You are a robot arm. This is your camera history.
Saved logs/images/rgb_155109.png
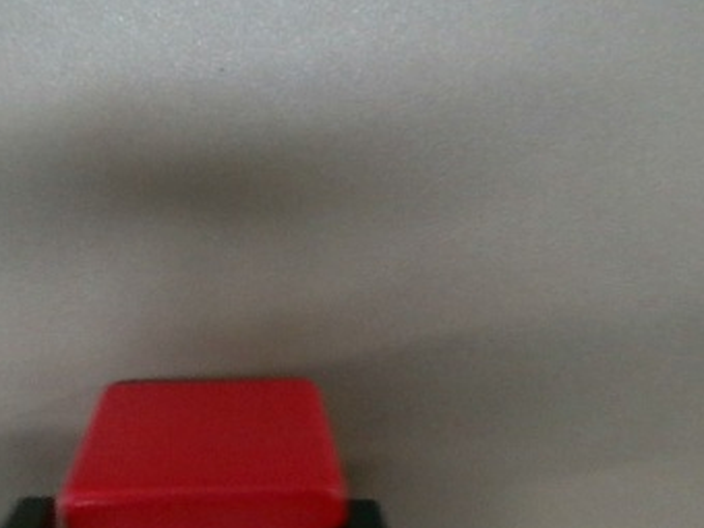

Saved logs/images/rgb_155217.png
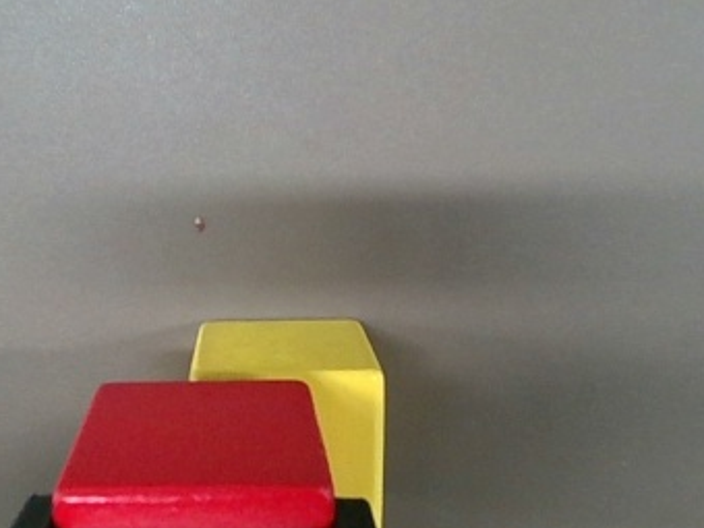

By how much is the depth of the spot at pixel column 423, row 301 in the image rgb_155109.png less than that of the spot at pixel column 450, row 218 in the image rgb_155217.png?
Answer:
0.065 m
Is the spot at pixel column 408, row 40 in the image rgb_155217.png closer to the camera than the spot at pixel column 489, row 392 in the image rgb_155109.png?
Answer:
no
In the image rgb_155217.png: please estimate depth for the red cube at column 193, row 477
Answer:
approx. 0.149 m
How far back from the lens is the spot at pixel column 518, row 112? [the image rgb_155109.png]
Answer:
approx. 0.175 m
